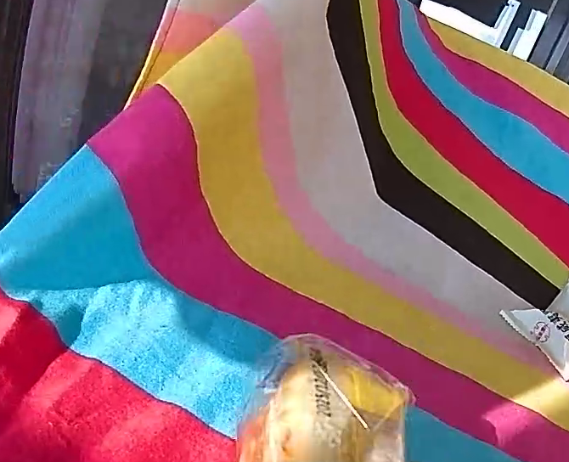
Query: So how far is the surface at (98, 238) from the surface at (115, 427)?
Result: It's about 8.6 cm.
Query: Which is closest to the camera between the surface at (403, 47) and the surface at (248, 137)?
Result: That would be the surface at (248, 137).
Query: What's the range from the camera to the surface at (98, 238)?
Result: That's 21.7 cm.
